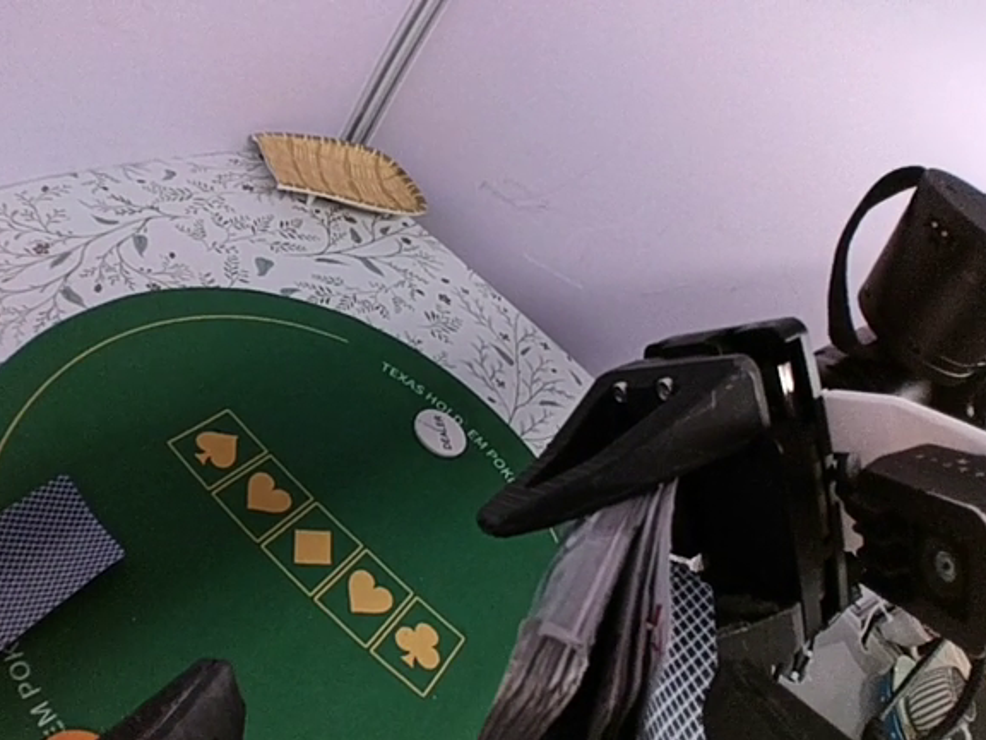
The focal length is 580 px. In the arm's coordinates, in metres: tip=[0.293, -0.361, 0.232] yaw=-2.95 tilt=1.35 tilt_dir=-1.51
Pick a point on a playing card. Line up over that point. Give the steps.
Playing card: pixel (26, 560)
Going straight down, the gripper lands at: (474, 698)
Gap right in the image ≈ -0.141 m
Gap up in the image ≈ 0.087 m
Image right, in the arm's axes = (cos(yaw), sin(yaw)) = (cos(-2.95), sin(-2.95)) = (-0.982, -0.190)
Image up, in the arm's axes = (-sin(yaw), cos(yaw)) = (0.190, -0.982)
Move = gap right × image right + gap up × image up = -0.141 × (-0.982, -0.190) + 0.087 × (0.190, -0.982) = (0.155, -0.059) m
Goal = tip + move = (0.293, -0.361) + (0.155, -0.059) = (0.448, -0.420) m
Distance to move = √(0.155² + (-0.059)²) = 0.166 m
Lined up before moving (within 0.02 m)? 0.166 ≥ 0.02, so no
